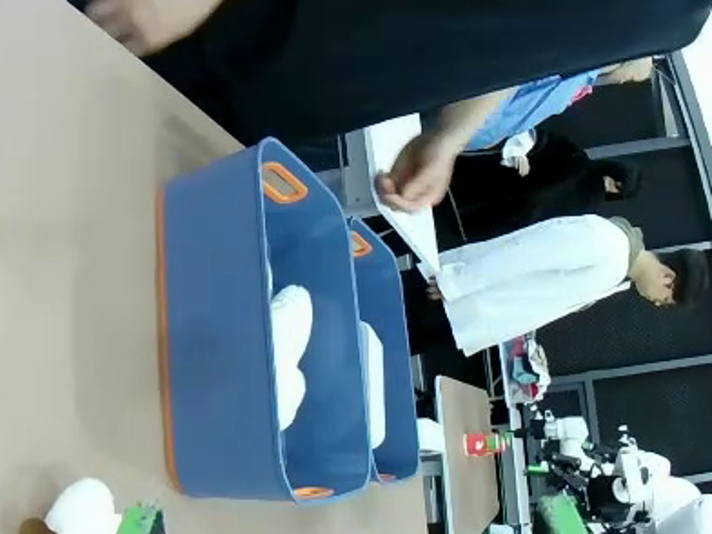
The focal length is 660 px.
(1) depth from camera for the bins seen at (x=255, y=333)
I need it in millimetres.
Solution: 441 mm
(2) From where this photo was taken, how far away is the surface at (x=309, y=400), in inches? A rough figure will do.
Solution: 25 in
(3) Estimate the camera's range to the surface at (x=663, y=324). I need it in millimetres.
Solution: 4213 mm
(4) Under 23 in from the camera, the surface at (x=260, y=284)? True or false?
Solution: true
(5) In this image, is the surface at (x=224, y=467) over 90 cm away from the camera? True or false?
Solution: false
